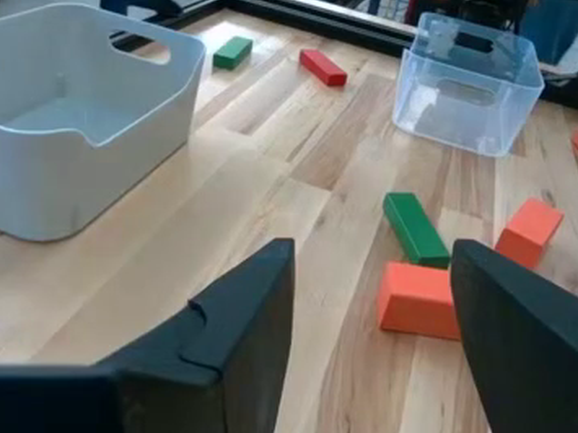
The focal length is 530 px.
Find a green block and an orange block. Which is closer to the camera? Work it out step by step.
Green block: pixel (422, 244), depth ~ 36.5 cm
Orange block: pixel (415, 298), depth ~ 29.9 cm
Compare the depths: 29.9 < 36.5
Answer: orange block
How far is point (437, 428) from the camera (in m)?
0.263
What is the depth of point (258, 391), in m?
0.071
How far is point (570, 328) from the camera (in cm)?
7.0
